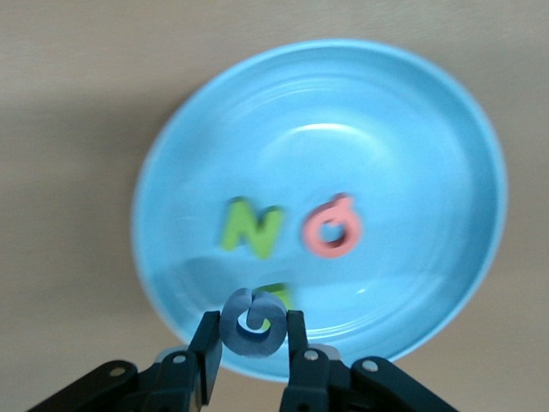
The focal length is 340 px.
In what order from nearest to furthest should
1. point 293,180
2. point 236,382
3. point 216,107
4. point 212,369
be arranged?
point 212,369, point 216,107, point 293,180, point 236,382

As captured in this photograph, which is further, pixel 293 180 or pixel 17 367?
pixel 17 367

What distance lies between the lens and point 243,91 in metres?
0.162

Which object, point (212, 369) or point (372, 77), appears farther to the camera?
point (372, 77)

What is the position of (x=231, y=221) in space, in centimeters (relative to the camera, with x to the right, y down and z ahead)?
(-2.4, 0.8, 18.7)

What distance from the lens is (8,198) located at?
18.2 centimetres

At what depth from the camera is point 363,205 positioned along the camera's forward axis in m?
0.198

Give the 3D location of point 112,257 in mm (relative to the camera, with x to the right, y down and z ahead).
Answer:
(-96, 31, 199)

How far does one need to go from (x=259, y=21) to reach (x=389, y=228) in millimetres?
135

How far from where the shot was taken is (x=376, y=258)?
0.210 meters

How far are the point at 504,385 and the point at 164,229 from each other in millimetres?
291

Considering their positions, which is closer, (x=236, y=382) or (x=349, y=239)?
(x=349, y=239)

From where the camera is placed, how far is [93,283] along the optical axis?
20.4 cm

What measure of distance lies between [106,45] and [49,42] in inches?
1.03

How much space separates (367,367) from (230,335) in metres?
0.064

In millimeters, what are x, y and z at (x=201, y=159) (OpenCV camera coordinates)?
(-38, -24, 176)

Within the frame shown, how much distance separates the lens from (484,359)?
257mm

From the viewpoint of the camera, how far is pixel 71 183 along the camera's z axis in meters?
0.182

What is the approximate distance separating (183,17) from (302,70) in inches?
2.45

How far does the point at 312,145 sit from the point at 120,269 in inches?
5.32

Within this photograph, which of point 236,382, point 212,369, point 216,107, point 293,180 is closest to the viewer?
point 212,369

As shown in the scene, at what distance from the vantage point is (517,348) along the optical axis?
25.6 centimetres

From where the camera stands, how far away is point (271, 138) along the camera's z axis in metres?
0.179
